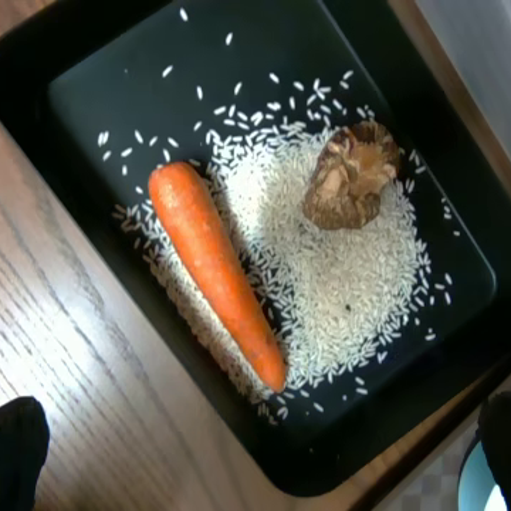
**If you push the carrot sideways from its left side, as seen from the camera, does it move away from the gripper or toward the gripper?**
toward the gripper

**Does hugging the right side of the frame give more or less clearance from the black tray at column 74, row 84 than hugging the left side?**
more

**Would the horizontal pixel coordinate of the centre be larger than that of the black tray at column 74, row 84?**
yes

